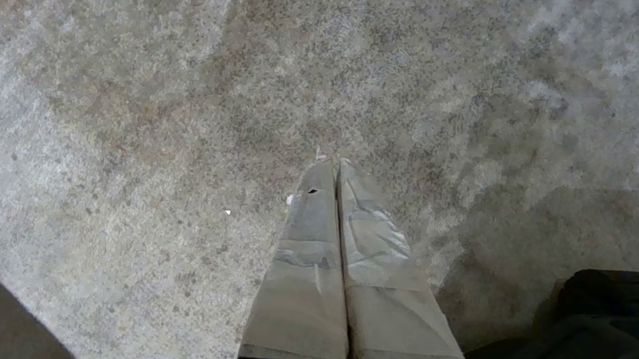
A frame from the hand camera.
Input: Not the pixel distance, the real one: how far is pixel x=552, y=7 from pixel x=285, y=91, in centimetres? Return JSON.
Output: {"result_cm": 32.0}
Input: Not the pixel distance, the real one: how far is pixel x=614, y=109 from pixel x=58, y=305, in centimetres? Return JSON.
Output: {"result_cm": 72.2}
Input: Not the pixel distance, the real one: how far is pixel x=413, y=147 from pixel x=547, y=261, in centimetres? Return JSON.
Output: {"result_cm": 22.0}
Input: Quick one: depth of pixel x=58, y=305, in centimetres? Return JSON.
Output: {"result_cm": 53.6}
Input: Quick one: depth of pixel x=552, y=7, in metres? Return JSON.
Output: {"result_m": 0.523}
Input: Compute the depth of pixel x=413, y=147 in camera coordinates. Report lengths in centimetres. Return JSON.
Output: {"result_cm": 53.3}
